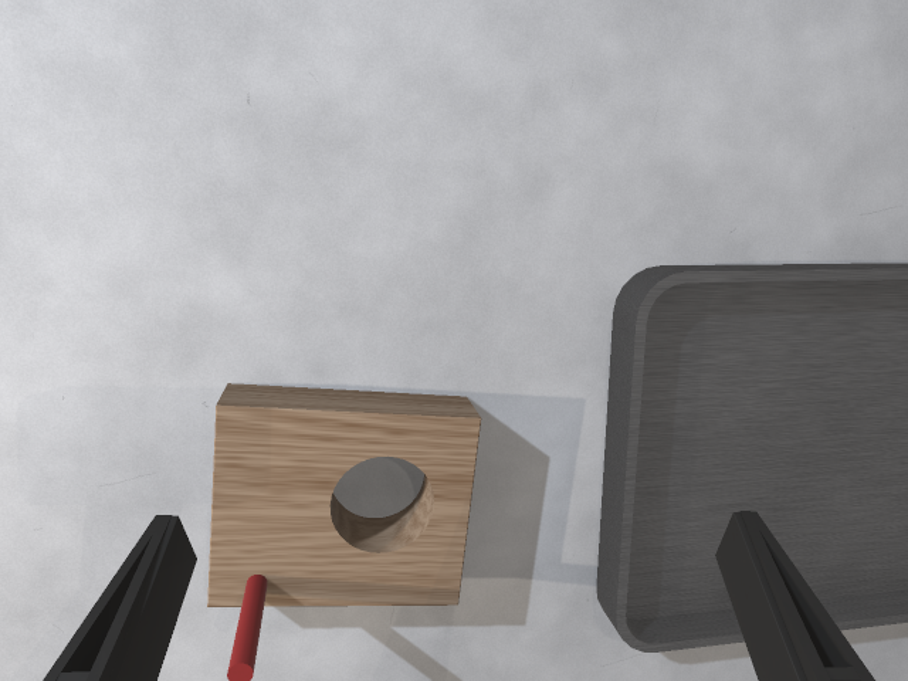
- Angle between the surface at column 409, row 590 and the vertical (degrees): 90
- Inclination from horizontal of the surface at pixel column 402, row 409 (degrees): 88
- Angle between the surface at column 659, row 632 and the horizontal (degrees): 90
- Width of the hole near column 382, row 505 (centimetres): 3.9
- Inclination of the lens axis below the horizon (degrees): 74
